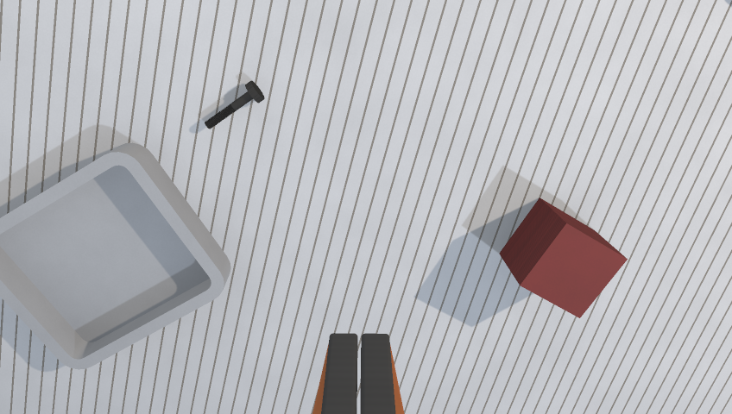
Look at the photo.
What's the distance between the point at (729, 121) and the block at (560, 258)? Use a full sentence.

The actual distance between the point at (729, 121) and the block at (560, 258) is close to 0.135 metres.

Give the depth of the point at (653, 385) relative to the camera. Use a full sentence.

The point at (653, 385) has a depth from the camera of 0.386 metres.

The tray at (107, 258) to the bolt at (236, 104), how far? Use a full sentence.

The Euclidean distance from the tray at (107, 258) to the bolt at (236, 104) measures 0.126 metres.

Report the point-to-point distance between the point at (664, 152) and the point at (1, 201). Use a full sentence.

The real-world distance between the point at (664, 152) and the point at (1, 201) is approximately 0.391 metres.

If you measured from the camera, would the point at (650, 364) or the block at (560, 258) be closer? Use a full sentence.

Comparing how far the point at (650, 364) and the block at (560, 258) are from the camera, the nearer is the block at (560, 258).

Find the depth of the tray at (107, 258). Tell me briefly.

The depth of the tray at (107, 258) is 0.333 metres.

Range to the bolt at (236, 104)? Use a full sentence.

Seen from the camera, the bolt at (236, 104) lies at a depth of 0.300 metres.

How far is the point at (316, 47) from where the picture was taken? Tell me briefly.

The depth of the point at (316, 47) is 0.300 metres.

